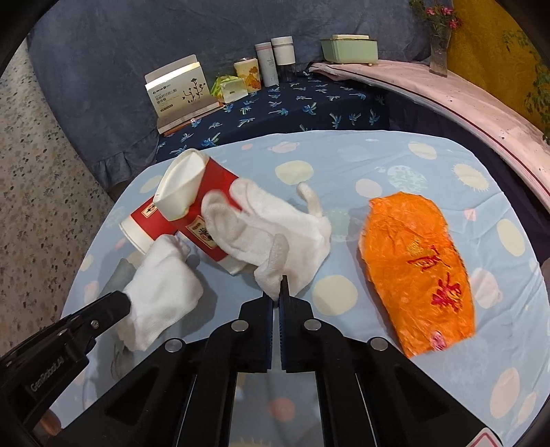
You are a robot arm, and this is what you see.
What's the distance from my viewpoint to the light blue tablecloth seen at [395, 162], in mm? Number only. Answer: 230
The spot at pixel [155, 139] farther than the crushed red paper cup seen at [196, 206] by, in mm? Number only. Answer: 524
What's the z-distance of the flat orange plastic bag seen at [416, 272] from the camera, in mm? Number only. Answer: 125
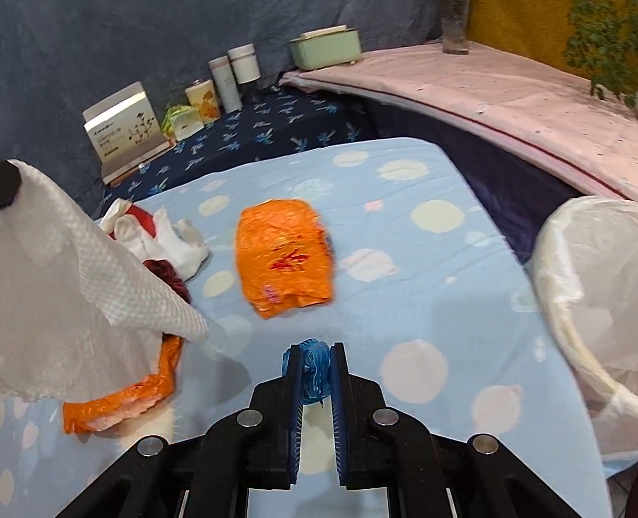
What's the distance from my viewpoint to the orange plastic bag seen at [285, 257], in mm? Number only. Answer: 274
What's the z-distance of the blue crumpled wad seen at [314, 366] from the camera, in mm? Number only. Answer: 111
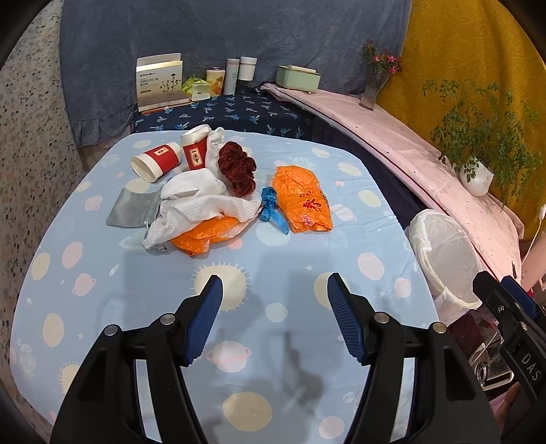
What's the distance from my viewpoint to the blue dotted table seen at [290, 259], in mm? Number only. Answer: 269
What's the z-distance of the blue wrapper seen at [271, 208] from the camera, in mm? Number only. Answer: 304
